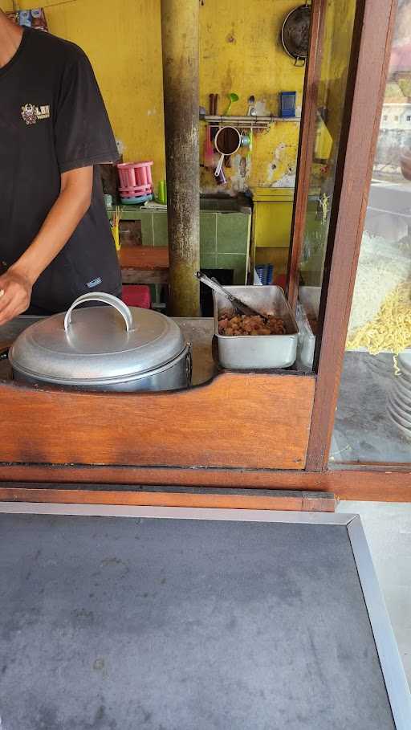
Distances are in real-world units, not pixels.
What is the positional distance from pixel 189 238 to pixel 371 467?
2594 mm

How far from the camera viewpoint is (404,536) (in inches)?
51.4

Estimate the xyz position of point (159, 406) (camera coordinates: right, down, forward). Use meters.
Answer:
(-0.10, 0.09, 1.08)

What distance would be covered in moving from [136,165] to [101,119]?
11.2 feet

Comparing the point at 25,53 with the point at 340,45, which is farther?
the point at 25,53

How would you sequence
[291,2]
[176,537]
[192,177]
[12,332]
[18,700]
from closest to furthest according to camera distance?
[18,700] < [176,537] < [12,332] < [192,177] < [291,2]

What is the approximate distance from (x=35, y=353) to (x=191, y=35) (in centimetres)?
271

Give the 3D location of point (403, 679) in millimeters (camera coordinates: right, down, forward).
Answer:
(315, 500, 790)

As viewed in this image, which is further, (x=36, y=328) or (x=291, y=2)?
(x=291, y=2)

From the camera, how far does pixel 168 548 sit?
1037 millimetres

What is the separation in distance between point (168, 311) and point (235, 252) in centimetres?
101

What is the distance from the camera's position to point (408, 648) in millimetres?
1538

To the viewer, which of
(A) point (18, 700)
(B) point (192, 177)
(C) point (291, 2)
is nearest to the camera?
(A) point (18, 700)

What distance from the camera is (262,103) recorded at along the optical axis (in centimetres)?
504

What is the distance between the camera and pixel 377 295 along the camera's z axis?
1.09 meters

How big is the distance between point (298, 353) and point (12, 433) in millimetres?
703

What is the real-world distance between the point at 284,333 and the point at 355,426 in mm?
280

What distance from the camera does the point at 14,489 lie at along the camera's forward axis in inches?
45.7

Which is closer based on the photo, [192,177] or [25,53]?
[25,53]

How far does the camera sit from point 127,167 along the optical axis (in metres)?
4.78

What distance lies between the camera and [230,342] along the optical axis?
3.59 feet

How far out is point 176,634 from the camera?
864 mm

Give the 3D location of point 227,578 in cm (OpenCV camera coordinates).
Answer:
(4, 42, 97)
